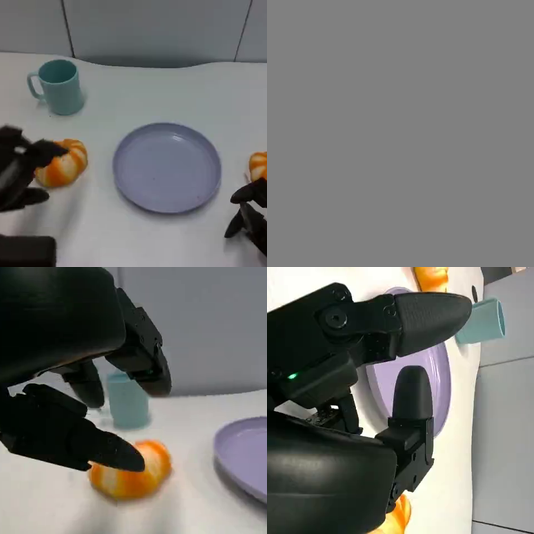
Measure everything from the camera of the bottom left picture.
Measured from the camera, the spot at pixel <223, 309> is 19.7 inches away.
In this photo, of the spot at pixel <146, 293> and the roll seen at <134, 484>, the one closer to the camera is the roll seen at <134, 484>.
Of the two, the spot at pixel <184, 447> and the spot at pixel <206, 503>, the one nearest the camera is the spot at pixel <206, 503>.
The depth of the spot at pixel <178, 416> is 17.1 inches.
The spot at pixel <140, 439> has a depth from the camera of 14.3 inches.
Looking through the camera, the spot at pixel <137, 487> is about 9.1 inches away.
Straight-line distance, the roll seen at <134, 484> to the spot at pixel <140, 439>: 5.4 inches.
